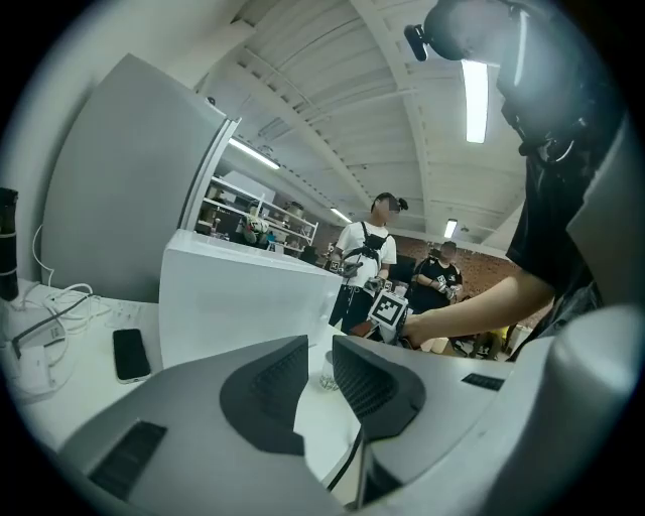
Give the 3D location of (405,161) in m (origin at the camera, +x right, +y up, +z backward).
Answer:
(1.436, 1.674, -2.199)

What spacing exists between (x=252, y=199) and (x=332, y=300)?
11.938ft

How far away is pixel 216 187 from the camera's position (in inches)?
110.27

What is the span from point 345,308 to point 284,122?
2976 millimetres

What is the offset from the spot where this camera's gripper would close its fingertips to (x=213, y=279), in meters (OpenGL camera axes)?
(-0.186, 0.018, -0.104)

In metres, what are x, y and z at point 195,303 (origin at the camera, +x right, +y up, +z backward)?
(-0.205, -0.074, -0.196)

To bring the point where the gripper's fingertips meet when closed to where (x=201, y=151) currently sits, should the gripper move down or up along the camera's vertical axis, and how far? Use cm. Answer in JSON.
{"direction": "up", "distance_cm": 44.9}

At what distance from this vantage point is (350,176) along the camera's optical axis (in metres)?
3.174

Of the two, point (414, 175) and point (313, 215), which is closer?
point (414, 175)

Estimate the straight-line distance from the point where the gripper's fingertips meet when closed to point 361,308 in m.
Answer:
1.147

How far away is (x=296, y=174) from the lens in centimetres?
382.3

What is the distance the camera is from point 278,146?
2.734 m

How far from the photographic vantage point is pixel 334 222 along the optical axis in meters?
4.631

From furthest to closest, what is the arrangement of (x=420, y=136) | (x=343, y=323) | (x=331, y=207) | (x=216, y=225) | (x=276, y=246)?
(x=331, y=207)
(x=276, y=246)
(x=216, y=225)
(x=420, y=136)
(x=343, y=323)

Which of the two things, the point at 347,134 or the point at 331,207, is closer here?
the point at 347,134

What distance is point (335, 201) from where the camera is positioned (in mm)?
4608

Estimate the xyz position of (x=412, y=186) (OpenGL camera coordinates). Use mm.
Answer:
(1917, 1519, -2811)

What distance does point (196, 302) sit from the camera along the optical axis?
7.74 inches

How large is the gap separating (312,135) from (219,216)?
7.019 feet

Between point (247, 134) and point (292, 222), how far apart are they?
2.442 m

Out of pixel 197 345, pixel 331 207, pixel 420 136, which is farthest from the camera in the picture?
pixel 331 207

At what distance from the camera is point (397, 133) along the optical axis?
169.0 centimetres

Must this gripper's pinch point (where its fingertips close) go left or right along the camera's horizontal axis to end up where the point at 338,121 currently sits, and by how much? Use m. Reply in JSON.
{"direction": "right", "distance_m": 0.216}

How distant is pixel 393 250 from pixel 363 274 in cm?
34.2

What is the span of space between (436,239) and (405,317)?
200.49 inches

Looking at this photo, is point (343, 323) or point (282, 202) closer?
point (343, 323)

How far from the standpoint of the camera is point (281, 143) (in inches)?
102.81
